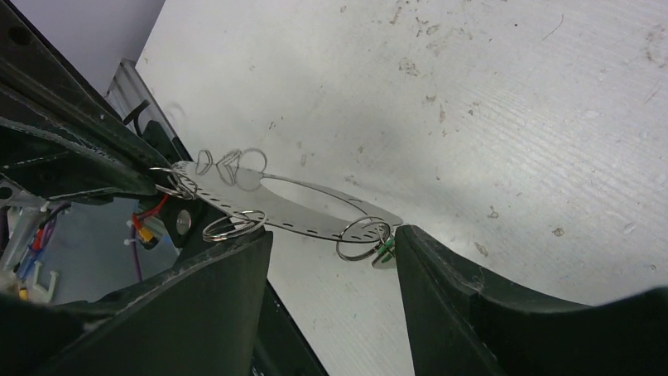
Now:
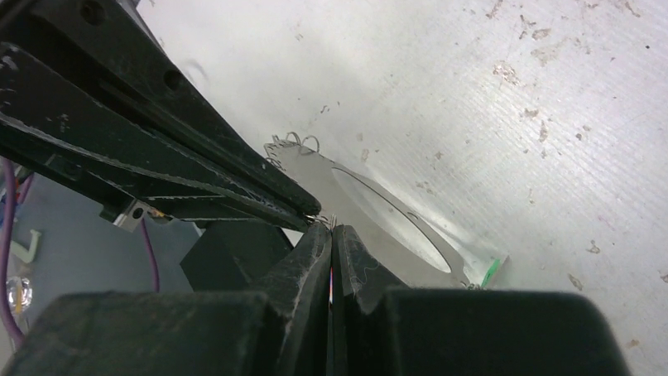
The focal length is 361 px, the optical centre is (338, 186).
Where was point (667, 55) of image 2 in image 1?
[532, 29]
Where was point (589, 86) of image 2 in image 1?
[475, 66]
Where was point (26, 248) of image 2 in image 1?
[46, 289]
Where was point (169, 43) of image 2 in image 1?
[158, 91]
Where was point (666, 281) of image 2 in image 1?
[557, 234]
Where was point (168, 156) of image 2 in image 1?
moved
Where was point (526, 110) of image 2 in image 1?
[427, 97]
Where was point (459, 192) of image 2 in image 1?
[379, 180]
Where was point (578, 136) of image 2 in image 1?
[470, 112]
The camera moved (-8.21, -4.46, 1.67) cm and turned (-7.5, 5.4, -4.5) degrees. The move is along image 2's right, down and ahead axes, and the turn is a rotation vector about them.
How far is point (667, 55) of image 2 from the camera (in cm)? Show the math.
Same point in image 1: (532, 29)
Lens distortion: small
Corrected for the turn = (532, 29) rotated by (7.5, -5.4, 4.5) degrees = (514, -6)
Parallax in x = 514 - 667 = -153 px
Pixels from centre = 514 - 338 = 176 px
Depth = (focal length * move right - pixels from centre * move ahead) / parallax = (361 * (-8.21) - 176 * 1.67) / (-153) = (-2963.81 - 293.92) / (-153) = -3257.73 / (-153) = 21.3 cm
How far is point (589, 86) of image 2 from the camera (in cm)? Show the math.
Same point in image 1: (475, 66)
Lens distortion: small
Corrected for the turn = (475, 66) rotated by (7.5, -5.4, 4.5) degrees = (454, 26)
Parallax in x = 454 - 589 = -135 px
Pixels from centre = 454 - 338 = 116 px
Depth = (focal length * move right - pixels from centre * move ahead) / parallax = (361 * (-8.21) - 116 * 1.67) / (-135) = (-2963.81 - 193.72) / (-135) = -3157.53 / (-135) = 23.4 cm
